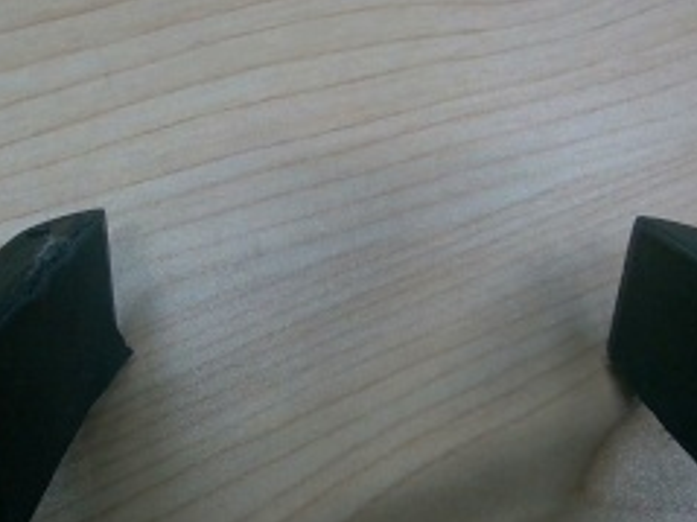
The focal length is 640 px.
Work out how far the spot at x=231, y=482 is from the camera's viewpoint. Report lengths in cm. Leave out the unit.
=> 9.4
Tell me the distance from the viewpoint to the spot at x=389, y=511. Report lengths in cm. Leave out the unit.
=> 9.4
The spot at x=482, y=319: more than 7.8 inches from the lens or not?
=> no
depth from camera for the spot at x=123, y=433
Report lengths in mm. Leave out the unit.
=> 96
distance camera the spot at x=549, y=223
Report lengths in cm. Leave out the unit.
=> 11.5
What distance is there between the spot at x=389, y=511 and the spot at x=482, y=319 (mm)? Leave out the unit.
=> 34
